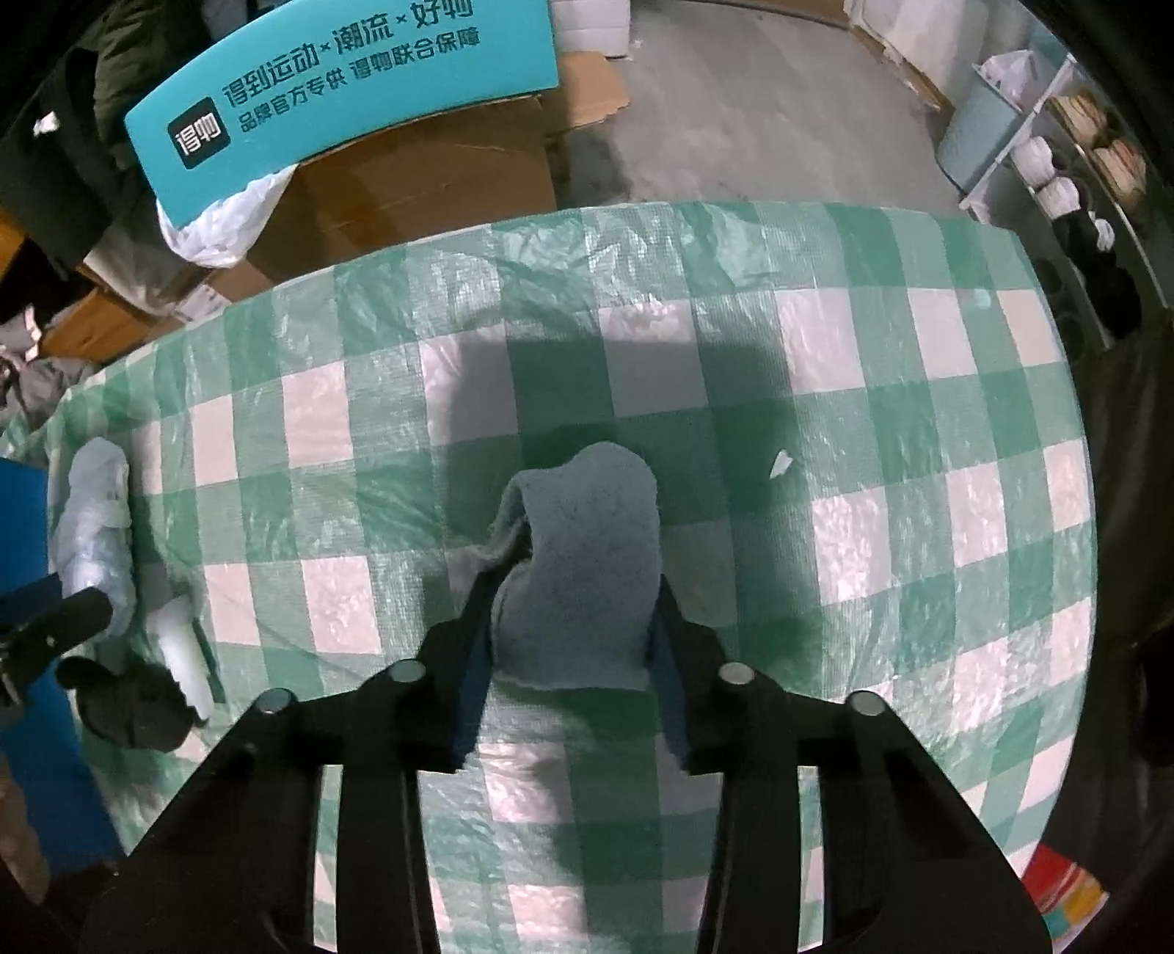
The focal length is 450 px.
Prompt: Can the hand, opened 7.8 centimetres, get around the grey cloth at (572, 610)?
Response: yes

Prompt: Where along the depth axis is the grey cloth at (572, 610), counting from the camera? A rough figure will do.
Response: roughly 0.10 metres

